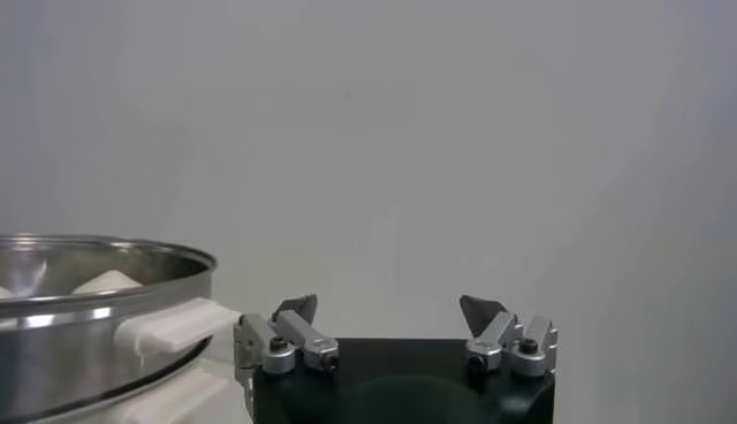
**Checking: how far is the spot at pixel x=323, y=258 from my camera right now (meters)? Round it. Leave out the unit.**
0.60

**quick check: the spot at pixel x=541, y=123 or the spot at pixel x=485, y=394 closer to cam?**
spot at pixel x=485, y=394

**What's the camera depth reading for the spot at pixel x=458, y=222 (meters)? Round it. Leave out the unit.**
0.54

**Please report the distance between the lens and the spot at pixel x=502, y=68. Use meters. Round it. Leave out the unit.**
0.53

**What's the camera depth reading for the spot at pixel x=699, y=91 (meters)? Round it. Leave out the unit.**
0.46

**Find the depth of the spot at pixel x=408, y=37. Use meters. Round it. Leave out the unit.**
0.57

